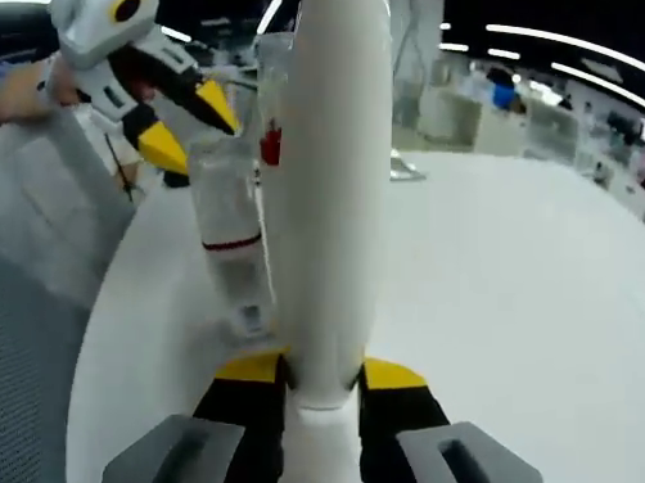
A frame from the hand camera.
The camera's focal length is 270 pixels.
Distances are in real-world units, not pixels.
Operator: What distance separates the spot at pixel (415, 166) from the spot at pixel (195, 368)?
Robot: 0.427 metres
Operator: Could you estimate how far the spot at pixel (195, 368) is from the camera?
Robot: 0.147 metres
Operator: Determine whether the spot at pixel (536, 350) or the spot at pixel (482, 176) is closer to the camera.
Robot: The spot at pixel (536, 350)
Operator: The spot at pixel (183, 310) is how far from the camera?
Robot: 0.183 metres
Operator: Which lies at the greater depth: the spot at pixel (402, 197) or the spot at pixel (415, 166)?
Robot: The spot at pixel (415, 166)
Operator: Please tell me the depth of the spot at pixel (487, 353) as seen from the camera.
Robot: 0.158 metres
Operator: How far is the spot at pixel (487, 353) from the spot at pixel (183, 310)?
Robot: 0.227 metres
